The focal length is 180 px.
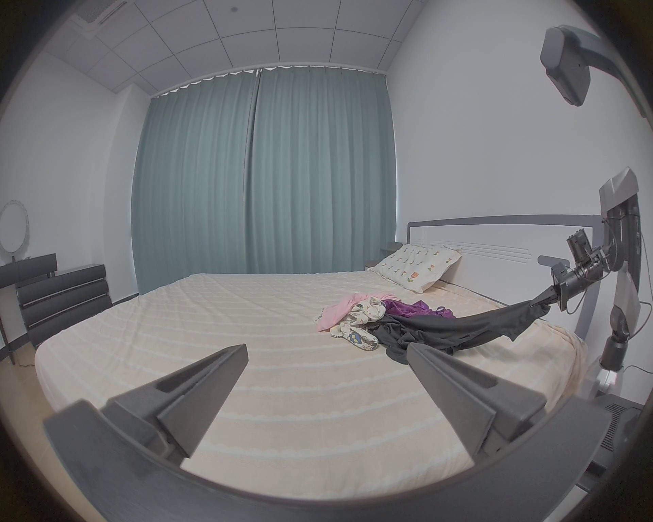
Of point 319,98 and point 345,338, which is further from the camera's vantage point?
point 319,98

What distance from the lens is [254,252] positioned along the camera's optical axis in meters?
1.768

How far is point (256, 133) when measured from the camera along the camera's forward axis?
5.189ft

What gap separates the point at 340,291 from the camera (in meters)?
1.025

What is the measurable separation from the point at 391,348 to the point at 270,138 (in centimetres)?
208.5

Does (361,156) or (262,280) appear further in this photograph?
(361,156)

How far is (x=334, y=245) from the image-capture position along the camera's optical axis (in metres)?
1.857

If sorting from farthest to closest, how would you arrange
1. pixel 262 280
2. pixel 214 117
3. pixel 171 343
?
pixel 214 117, pixel 262 280, pixel 171 343

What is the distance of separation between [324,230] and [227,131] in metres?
1.583

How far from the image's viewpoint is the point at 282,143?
1.635 metres

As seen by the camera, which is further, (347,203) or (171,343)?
(347,203)

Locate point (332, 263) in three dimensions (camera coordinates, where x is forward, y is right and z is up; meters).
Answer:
(1.882, 0.067, -0.026)

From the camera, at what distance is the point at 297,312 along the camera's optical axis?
0.746 m

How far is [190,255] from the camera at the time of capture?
5.601ft

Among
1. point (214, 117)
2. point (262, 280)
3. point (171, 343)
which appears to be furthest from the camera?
point (214, 117)

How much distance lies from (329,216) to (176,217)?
1.759 m

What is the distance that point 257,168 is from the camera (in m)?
1.648

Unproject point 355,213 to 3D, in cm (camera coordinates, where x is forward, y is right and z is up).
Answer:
(184.1, 31.4, 50.8)

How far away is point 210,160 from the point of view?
1570 mm

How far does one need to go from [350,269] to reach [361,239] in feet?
1.142

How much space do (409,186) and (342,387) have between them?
175.0 cm

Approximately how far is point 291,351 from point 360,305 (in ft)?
0.903

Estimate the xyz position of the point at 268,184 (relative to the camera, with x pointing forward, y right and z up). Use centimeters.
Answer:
(168.8, -59.0, 78.8)
